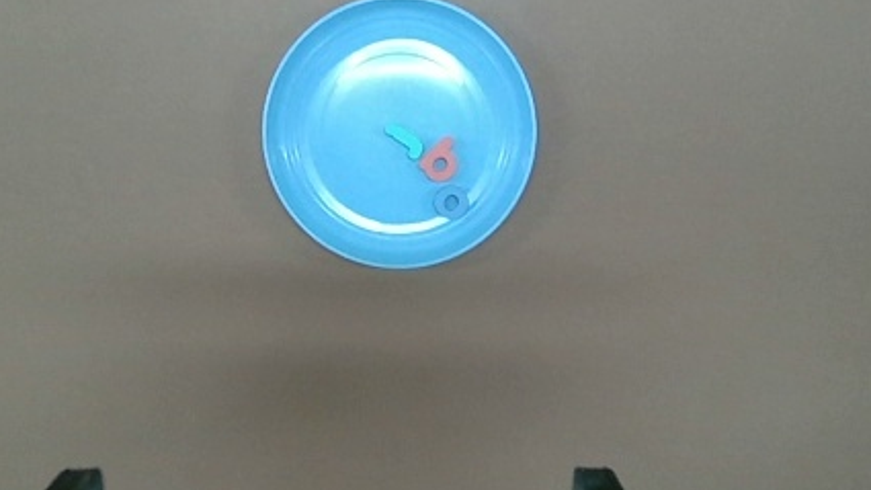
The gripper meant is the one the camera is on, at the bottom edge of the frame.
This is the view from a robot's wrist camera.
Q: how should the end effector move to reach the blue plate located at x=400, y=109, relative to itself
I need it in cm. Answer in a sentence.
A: To touch the blue plate, the robot must shift its gripper 1.6 cm right, 8.0 cm up and 43.3 cm forward.
